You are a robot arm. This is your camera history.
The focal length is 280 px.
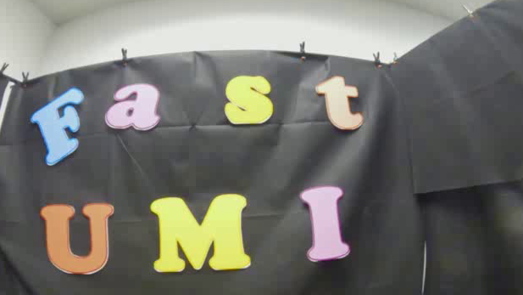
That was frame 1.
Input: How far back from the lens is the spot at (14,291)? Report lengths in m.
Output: The camera is 0.572 m from the spot at (14,291).
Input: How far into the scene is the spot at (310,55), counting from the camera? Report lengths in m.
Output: 1.321 m or so.
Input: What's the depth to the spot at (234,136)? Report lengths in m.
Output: Roughly 1.063 m from the viewpoint.
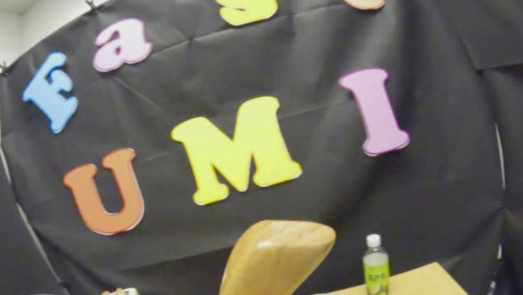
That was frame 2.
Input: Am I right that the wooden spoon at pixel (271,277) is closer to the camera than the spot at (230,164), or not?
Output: yes
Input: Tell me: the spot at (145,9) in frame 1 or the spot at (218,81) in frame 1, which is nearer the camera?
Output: It looks like the spot at (218,81) in frame 1 is nearer.
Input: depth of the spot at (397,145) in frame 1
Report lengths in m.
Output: I'd estimate 1.132 m.
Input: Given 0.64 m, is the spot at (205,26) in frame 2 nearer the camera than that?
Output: no
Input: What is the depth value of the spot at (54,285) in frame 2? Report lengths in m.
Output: That's 0.703 m.
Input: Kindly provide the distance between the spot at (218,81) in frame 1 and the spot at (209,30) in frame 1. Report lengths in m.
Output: Looks like 0.718 m.
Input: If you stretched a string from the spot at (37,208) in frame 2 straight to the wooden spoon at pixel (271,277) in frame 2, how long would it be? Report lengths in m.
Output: About 1.067 m.
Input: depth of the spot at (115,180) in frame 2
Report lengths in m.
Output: It's roughly 0.806 m from the lens.
